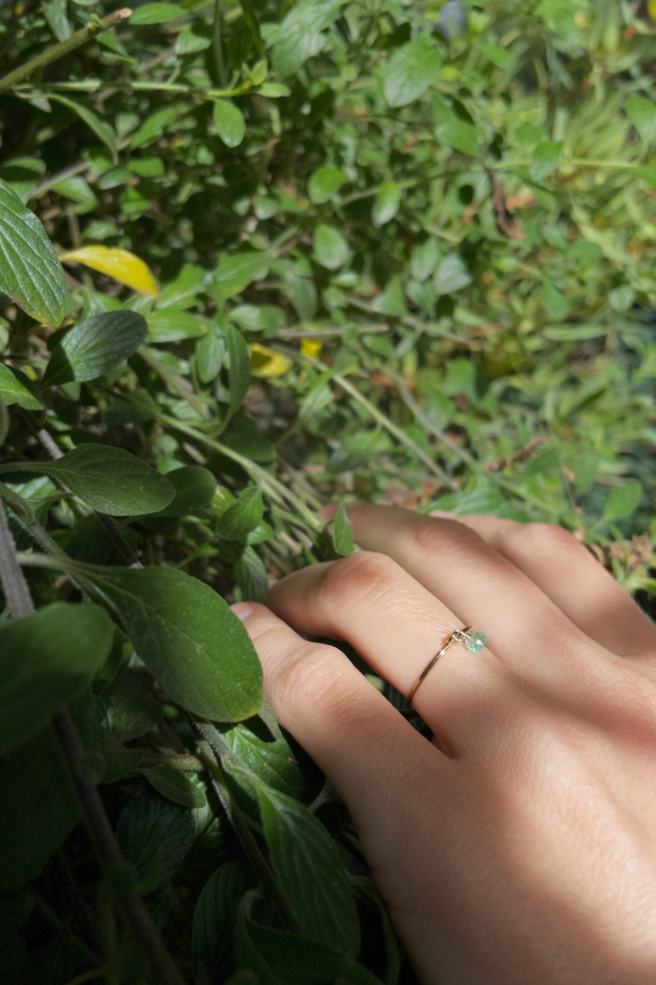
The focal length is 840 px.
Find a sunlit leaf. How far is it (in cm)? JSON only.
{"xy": [116, 266], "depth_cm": 19.8}
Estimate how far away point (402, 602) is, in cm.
18.6
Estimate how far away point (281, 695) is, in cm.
17.2
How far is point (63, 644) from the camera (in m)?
0.11
